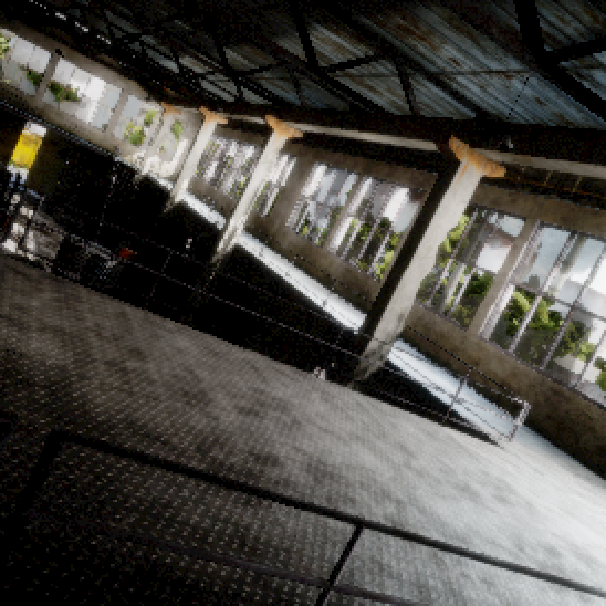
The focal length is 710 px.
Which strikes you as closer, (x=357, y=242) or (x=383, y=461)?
(x=383, y=461)

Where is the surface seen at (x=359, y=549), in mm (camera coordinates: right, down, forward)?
(312, 1389, 3985)

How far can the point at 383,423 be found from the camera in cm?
734

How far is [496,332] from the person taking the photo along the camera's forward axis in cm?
3585

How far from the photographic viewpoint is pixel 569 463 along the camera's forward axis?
10790 millimetres

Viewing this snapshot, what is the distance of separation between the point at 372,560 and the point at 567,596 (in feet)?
6.08

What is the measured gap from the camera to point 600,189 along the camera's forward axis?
12980 mm

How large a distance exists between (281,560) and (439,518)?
2.12m

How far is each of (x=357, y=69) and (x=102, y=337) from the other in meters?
14.4

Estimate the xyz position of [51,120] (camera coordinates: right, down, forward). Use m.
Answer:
(-13.99, -10.12, 38.99)

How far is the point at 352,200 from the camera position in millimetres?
21677

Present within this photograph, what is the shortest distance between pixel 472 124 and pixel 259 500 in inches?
367

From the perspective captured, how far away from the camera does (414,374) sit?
12.0m

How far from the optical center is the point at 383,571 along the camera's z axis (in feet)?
12.7

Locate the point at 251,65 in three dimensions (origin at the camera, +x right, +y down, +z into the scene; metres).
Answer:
(-1.87, -8.36, 24.92)

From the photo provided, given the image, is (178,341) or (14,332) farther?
(178,341)

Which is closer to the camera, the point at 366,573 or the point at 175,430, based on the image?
the point at 366,573

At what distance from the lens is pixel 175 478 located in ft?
12.2

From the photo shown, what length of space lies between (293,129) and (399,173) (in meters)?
3.48

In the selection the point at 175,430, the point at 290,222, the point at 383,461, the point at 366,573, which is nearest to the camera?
the point at 366,573

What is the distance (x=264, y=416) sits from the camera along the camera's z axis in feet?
18.2

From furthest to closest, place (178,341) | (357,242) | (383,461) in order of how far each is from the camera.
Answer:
1. (357,242)
2. (178,341)
3. (383,461)

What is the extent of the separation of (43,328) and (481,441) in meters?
5.95
